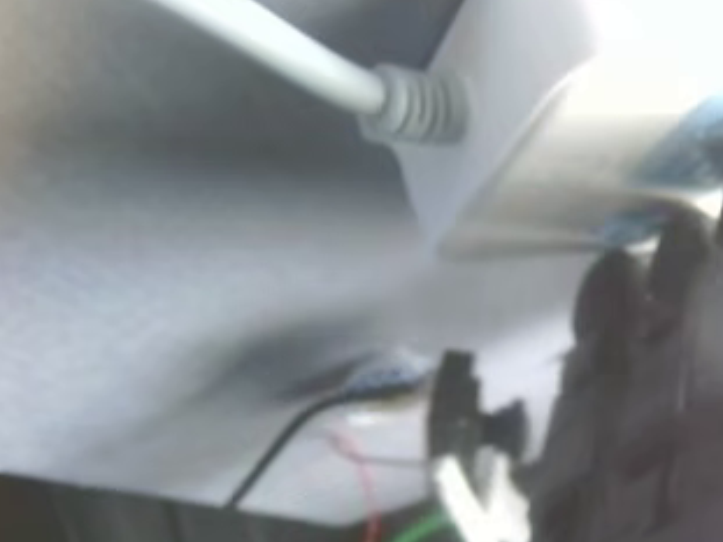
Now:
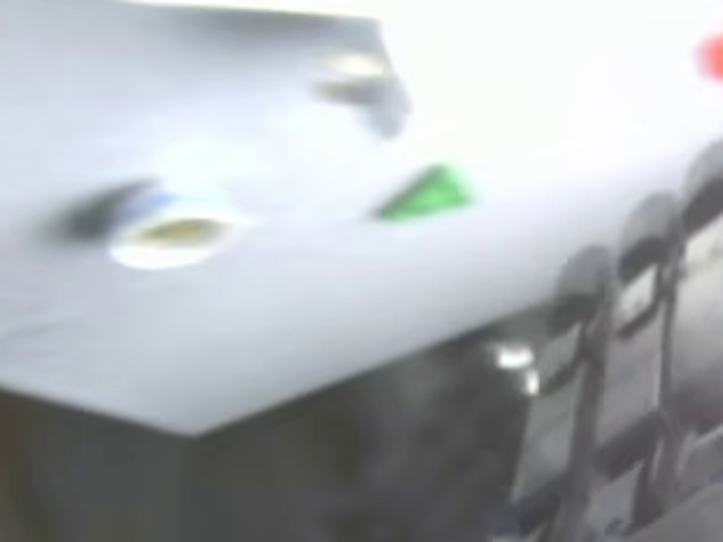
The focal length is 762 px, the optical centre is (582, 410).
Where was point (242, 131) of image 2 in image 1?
[476, 311]
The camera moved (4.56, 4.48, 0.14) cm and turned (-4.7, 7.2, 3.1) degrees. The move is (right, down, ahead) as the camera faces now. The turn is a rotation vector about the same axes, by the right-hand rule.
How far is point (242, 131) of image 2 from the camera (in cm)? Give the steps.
Match in image 1: (476, 311)
Lens distortion: small
Without the rotation = (476, 311) rotated by (4.7, -7.2, -3.1) degrees = (367, 252)
Parallax in x = 367 − 242 = 125 px
Pixels from centre = 367 − 582 = -215 px
Depth = (focal length × move right − pixels from centre × move ahead) ÷ parallax = (762 × 4.56 − (-215) × 0.14) ÷ 125 = (3474.72 − (-30.1)) ÷ 125 = 3504.82 ÷ 125 = 28.0 cm
